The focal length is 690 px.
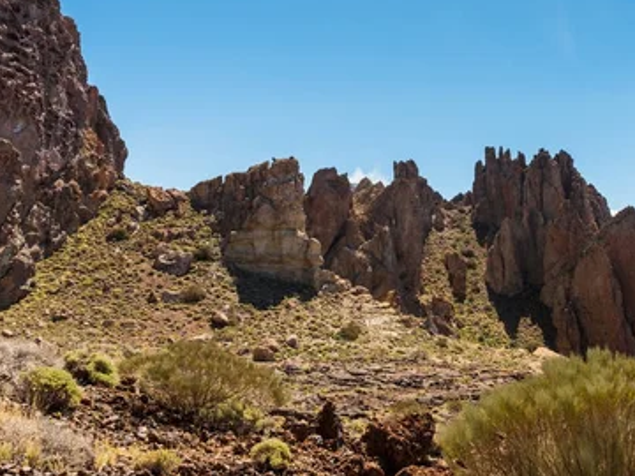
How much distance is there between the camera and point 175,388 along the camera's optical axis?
16365mm

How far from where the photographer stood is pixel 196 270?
48.3 meters

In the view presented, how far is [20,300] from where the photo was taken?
4232 centimetres

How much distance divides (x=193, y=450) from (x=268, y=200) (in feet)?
125

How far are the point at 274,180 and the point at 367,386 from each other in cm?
2426

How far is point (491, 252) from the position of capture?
240 feet

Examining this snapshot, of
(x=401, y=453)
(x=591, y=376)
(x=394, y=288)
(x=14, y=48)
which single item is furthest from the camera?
(x=394, y=288)

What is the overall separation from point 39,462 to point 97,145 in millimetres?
50765

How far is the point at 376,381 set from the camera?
3199cm

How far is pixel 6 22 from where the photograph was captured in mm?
50356

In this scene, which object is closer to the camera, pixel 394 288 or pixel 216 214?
pixel 216 214

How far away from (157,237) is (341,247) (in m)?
18.3

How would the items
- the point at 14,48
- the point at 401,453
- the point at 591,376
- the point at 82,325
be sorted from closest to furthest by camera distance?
the point at 591,376 < the point at 401,453 < the point at 82,325 < the point at 14,48

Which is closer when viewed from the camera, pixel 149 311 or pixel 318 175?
pixel 149 311

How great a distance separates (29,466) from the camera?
977cm

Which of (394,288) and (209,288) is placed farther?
(394,288)

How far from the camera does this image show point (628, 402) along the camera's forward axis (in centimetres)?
1025

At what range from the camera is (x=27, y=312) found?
40712 millimetres

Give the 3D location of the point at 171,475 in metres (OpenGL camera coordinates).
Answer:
(-2.20, -3.63, -11.08)

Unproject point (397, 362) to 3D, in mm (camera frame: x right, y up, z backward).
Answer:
(4527, -6966, -38801)

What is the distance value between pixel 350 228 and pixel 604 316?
80.7 feet

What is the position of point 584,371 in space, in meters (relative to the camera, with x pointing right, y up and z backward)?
(4.36, -2.18, -10.98)

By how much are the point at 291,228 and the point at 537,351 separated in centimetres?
2178
